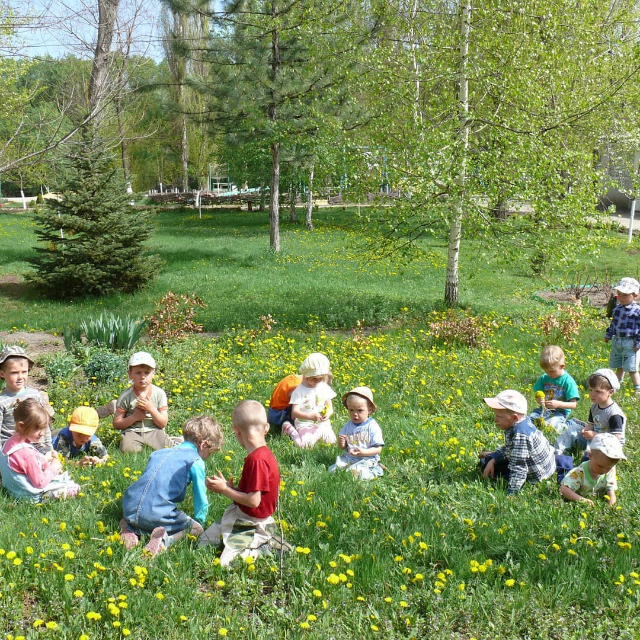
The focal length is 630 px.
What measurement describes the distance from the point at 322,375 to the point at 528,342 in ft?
15.7

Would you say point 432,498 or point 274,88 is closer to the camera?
point 432,498

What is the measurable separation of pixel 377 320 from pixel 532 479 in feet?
21.8

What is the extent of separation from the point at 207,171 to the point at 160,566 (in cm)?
5262

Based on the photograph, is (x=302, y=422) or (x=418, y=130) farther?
(x=418, y=130)

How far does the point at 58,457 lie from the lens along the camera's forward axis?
17.4ft

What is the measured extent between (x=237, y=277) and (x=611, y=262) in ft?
37.0

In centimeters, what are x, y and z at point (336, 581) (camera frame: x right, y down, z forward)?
(9, 146, 350)

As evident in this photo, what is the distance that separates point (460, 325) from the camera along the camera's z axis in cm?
936

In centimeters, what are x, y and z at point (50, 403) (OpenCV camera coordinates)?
(-304, 94, 707)

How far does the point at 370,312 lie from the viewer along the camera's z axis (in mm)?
11625

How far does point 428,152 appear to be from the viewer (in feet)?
33.9

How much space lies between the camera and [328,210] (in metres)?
39.5

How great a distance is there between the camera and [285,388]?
6336 millimetres

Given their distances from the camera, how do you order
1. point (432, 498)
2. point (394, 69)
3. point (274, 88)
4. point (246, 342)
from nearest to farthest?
1. point (432, 498)
2. point (246, 342)
3. point (394, 69)
4. point (274, 88)

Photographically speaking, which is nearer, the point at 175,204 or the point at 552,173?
the point at 552,173

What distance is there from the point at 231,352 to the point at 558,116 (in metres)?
7.03

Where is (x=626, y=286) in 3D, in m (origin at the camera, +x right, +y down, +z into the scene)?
(3.71, -0.41, 7.59)

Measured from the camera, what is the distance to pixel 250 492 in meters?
3.83

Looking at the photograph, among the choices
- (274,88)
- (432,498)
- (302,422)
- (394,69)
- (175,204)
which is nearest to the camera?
(432,498)

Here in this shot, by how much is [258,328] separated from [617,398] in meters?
5.59

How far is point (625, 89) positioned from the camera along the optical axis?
12.6 meters

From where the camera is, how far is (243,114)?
19.1 m
